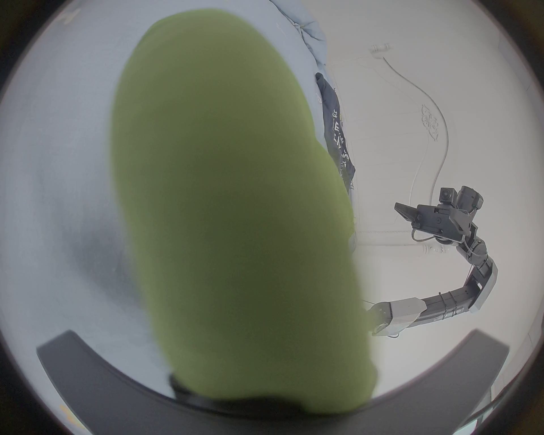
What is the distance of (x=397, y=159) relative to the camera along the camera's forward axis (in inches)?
23.92

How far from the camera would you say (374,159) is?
0.683 metres

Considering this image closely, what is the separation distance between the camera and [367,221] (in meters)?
0.734

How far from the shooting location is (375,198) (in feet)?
2.297

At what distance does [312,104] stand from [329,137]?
106mm

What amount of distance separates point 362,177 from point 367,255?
0.452 meters

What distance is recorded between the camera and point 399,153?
595 mm

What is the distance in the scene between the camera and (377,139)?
2.148 ft

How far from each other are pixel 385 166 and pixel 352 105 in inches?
17.52

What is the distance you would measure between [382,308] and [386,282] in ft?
1.806

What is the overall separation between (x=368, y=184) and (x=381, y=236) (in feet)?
0.982

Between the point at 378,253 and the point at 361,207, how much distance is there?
0.940 ft

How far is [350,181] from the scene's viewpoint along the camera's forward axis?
57.2cm

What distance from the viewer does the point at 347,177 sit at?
55.5cm

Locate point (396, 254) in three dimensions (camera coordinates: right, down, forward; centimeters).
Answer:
(69.4, 20.8, 65.2)

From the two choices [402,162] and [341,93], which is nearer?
[402,162]

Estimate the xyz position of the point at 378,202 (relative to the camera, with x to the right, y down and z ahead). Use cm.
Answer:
(58.4, -8.4, 69.1)

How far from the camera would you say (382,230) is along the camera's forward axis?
688mm

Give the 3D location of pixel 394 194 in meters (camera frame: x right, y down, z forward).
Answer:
(0.654, -0.126, 0.639)
